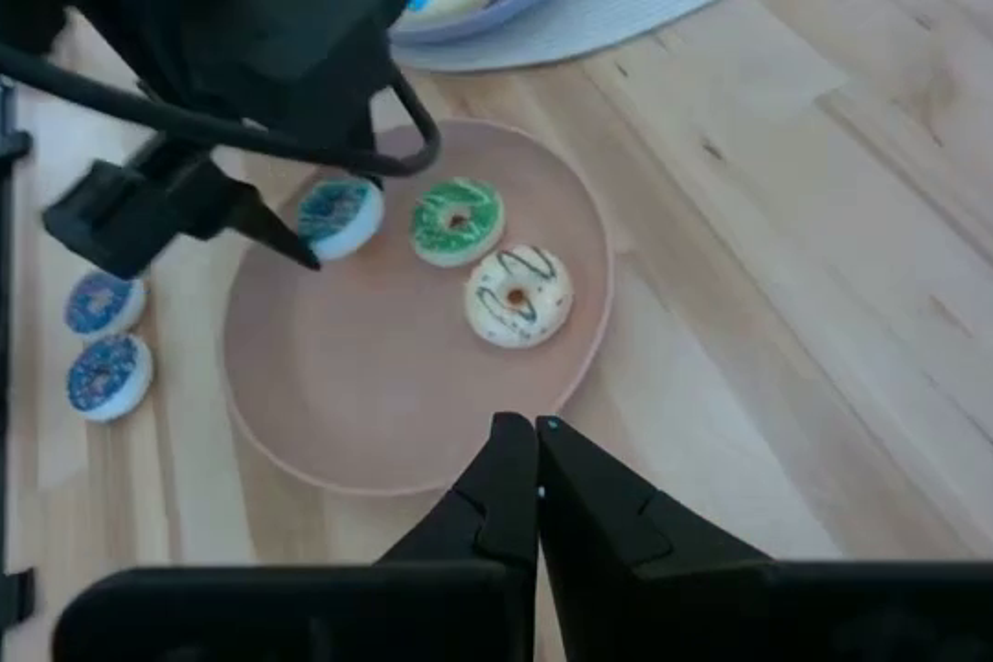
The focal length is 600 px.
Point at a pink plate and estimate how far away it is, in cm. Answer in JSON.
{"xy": [370, 385], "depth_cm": 28.3}
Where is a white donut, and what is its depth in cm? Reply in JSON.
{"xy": [521, 284], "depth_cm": 26.4}
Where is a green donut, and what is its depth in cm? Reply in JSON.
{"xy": [460, 223], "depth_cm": 28.9}
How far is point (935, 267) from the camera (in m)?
0.239
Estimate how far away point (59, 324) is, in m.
0.377
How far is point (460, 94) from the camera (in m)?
0.358
